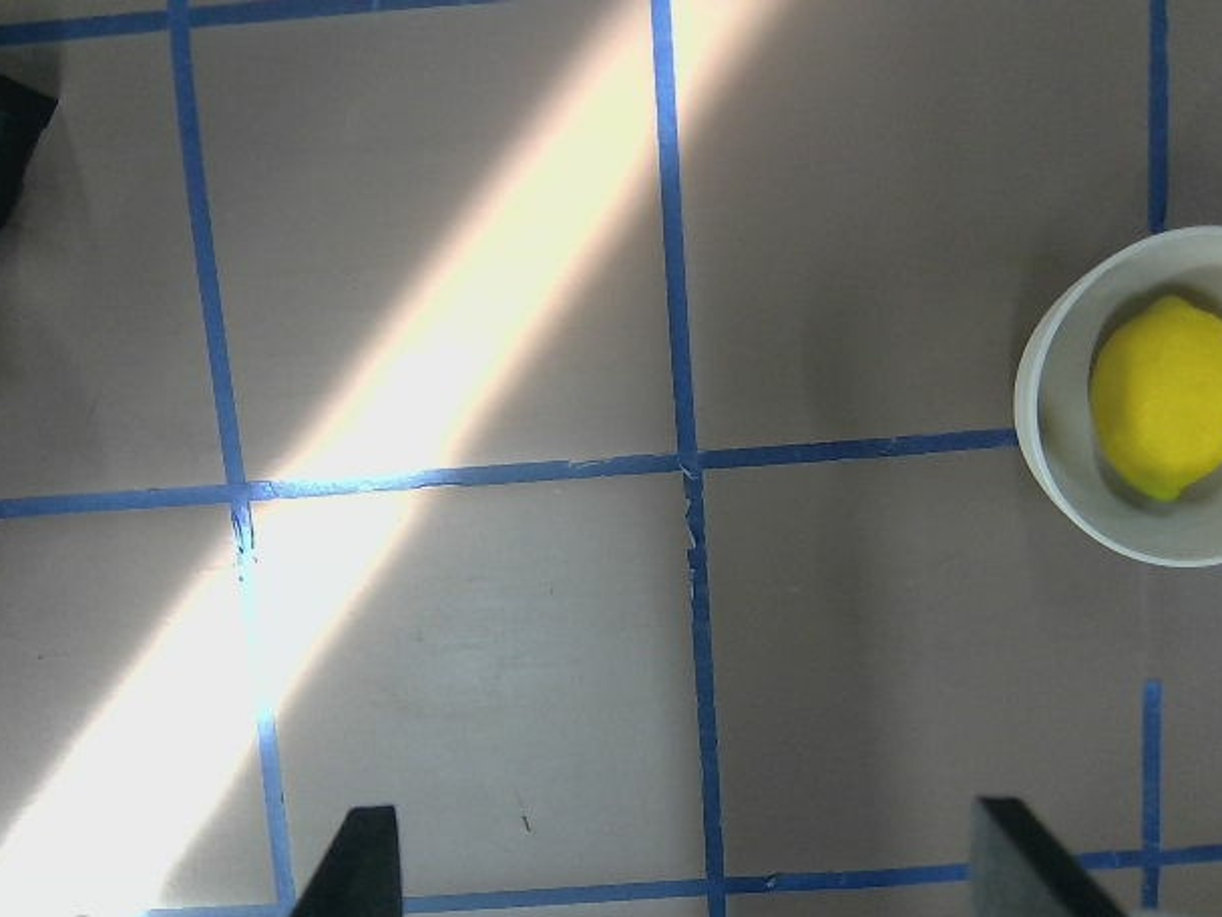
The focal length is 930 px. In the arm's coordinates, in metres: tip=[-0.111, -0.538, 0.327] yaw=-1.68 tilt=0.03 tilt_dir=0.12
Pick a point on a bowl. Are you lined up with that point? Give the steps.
Bowl: at (1192, 262)
Going straight down, the gripper lands at: (638, 538)
Offset right in the image ≈ 0.261 m
Offset up in the image ≈ 0.132 m
Image right, in the arm's axes = (cos(yaw), sin(yaw)) = (cos(-1.68), sin(-1.68)) = (-0.109, -0.994)
Image up, in the arm's axes = (-sin(yaw), cos(yaw)) = (0.994, -0.109)
Move = offset right * image right + offset up * image up = 0.261 * (-0.109, -0.994) + 0.132 * (0.994, -0.109) = (0.103, -0.274) m
New position = tip + move = (-0.111, -0.538) + (0.103, -0.274) = (-0.008, -0.812) m
Distance to move = sqrt(0.103^2 + (-0.274)^2) = 0.293 m
Lined up (within 0.02 m)? 0.293 >= 0.02, so no
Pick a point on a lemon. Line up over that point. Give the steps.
Lemon: at (1170, 367)
Going straight down, the gripper lands at: (638, 538)
Offset right in the image ≈ 0.244 m
Offset up in the image ≈ 0.083 m
Image right, in the arm's axes = (cos(yaw), sin(yaw)) = (cos(-1.68), sin(-1.68)) = (-0.109, -0.994)
Image up, in the arm's axes = (-sin(yaw), cos(yaw)) = (0.994, -0.109)
Move = offset right * image right + offset up * image up = 0.244 * (-0.109, -0.994) + 0.083 * (0.994, -0.109) = (0.056, -0.252) m
New position = tip + move = (-0.111, -0.538) + (0.056, -0.252) = (-0.055, -0.790) m
Distance to move = sqrt(0.056^2 + (-0.252)^2) = 0.258 m
Lined up to begin with (within 0.02 m)? 0.258 >= 0.02, so no
